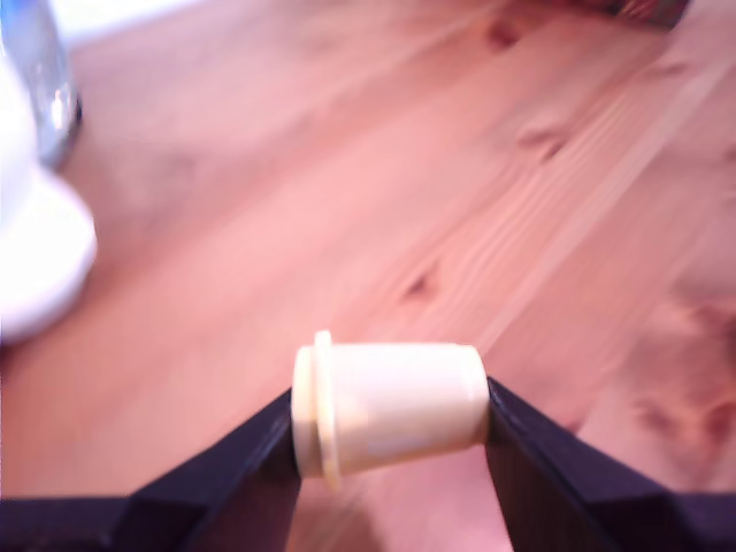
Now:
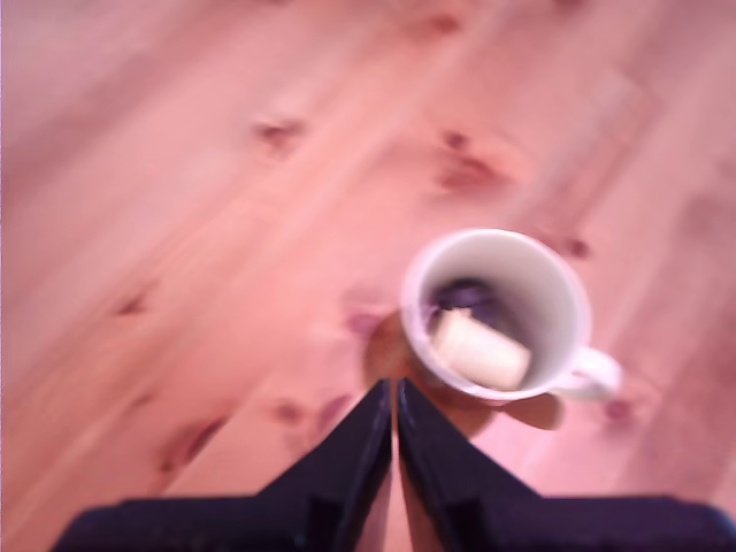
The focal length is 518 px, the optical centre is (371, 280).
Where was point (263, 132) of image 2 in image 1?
[519, 142]
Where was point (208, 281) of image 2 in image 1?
[503, 267]
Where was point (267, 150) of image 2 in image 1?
[526, 155]
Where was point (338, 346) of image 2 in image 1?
[690, 344]
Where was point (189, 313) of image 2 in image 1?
[489, 298]
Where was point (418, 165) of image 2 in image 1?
[701, 171]
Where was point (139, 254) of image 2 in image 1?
[417, 238]
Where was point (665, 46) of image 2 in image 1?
out of view
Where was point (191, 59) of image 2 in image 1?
[432, 84]
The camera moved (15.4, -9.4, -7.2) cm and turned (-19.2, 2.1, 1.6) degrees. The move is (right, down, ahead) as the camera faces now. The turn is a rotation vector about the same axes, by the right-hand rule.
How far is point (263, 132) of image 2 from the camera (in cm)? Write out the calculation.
In image 1: (519, 142)
Lens distortion: small
With the camera's turn undone = (519, 142) rotated by (19.2, -2.1, -1.6) degrees = (514, -73)
Disparity in x = 514 - 263 = 251 px
Pixels from centre = 514 - 371 = 143 px
Depth = (focal length * move right - pixels from centre * move ahead) / disparity = (518 * 15.4 - 143 * (-7.2)) / 251 = (7977.2 - (-1029.6)) / 251 = 9006.8 / 251 = 35.9 cm
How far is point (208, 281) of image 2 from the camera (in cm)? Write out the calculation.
In image 1: (503, 267)
Lens distortion: small
With the camera's turn undone = (503, 267) rotated by (19.2, -2.1, -1.6) degrees = (488, 82)
Disparity in x = 488 - 208 = 280 px
Pixels from centre = 488 - 371 = 117 px
Depth = (focal length * move right - pixels from centre * move ahead) / disparity = (518 * 15.4 - 117 * (-7.2)) / 280 = (7977.2 - (-842.4)) / 280 = 8819.6 / 280 = 31.5 cm
